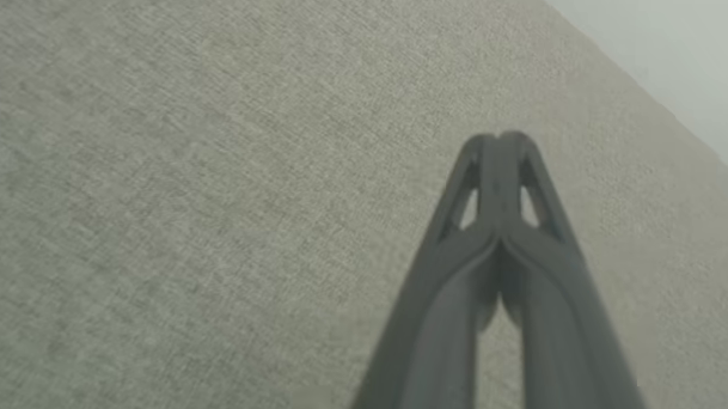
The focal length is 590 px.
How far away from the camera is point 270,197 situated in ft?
0.68

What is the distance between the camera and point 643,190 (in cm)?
32.1

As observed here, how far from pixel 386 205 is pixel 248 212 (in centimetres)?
5.1

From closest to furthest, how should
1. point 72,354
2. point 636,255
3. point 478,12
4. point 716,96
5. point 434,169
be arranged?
1. point 72,354
2. point 434,169
3. point 636,255
4. point 478,12
5. point 716,96

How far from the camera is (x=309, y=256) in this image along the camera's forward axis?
0.667 feet

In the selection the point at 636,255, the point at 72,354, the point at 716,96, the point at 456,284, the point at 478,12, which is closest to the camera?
the point at 456,284

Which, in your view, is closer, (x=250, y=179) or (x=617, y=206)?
(x=250, y=179)

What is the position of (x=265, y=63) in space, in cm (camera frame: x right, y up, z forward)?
(-3.6, 5.3, 23.1)

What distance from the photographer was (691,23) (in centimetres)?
56.7

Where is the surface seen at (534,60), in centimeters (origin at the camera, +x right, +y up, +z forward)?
(10.1, 8.6, 33.6)

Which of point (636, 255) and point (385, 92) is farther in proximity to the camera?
point (636, 255)

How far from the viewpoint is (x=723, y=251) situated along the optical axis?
0.34 m

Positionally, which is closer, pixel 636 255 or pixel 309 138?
pixel 309 138

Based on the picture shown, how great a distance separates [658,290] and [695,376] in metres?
0.04

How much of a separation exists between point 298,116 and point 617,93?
250 millimetres

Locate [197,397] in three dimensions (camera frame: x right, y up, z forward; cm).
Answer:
(-4.1, -4.9, 17.4)

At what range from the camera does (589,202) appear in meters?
0.29

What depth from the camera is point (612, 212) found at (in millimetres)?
294

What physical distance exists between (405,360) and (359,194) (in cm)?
15.8

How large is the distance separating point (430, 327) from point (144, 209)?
13.7cm

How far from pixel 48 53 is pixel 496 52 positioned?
20.9 centimetres

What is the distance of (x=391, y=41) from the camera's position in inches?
10.82

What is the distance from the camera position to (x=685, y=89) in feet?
2.05
